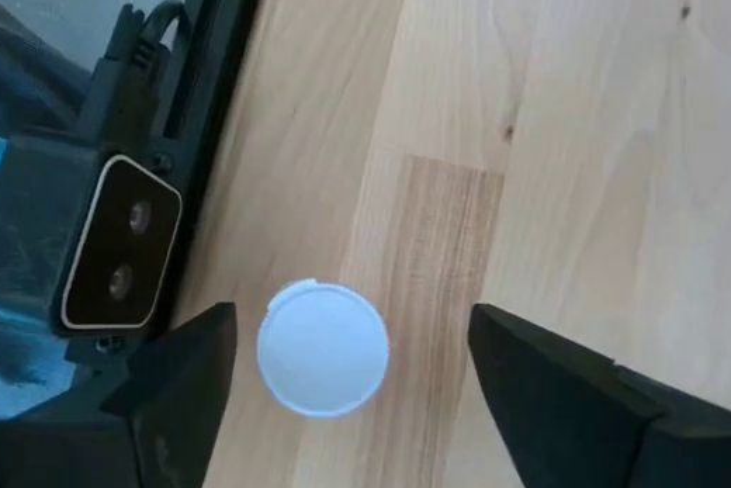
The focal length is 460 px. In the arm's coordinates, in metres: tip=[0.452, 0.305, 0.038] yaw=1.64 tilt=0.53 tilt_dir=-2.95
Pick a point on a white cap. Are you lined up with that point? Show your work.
White cap: at (324, 338)
Where the gripper would land: (360, 326)
Gap right in the image ≈ -0.007 m
Gap up in the image ≈ -0.003 m
Image right, in the arm's axes = (cos(yaw), sin(yaw)) = (cos(1.64), sin(1.64)) = (-0.069, 0.998)
Image up, in the arm's axes = (-sin(yaw), cos(yaw)) = (-0.998, -0.069)
Move = gap right · image right + gap up · image up = -0.007 · (-0.069, 0.998) + (-0.003) · (-0.998, -0.069) = (0.003, -0.007) m
New position = tip + move = (0.452, 0.305) + (0.003, -0.007) = (0.455, 0.298) m
Length of the move = √(0.003² + (-0.007)²) = 0.008 m
Lined up (within 0.02 m)? 0.008 < 0.02, so yes
